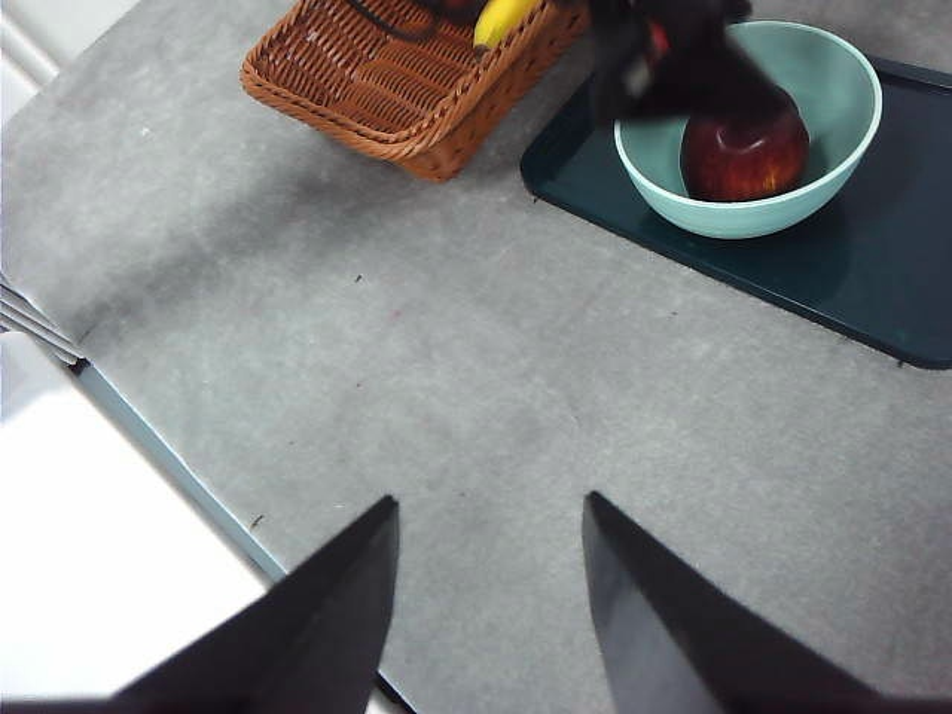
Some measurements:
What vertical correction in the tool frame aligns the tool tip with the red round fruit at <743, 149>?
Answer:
Up: 1.9 in.
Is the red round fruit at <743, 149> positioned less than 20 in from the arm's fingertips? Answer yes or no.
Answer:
Yes.
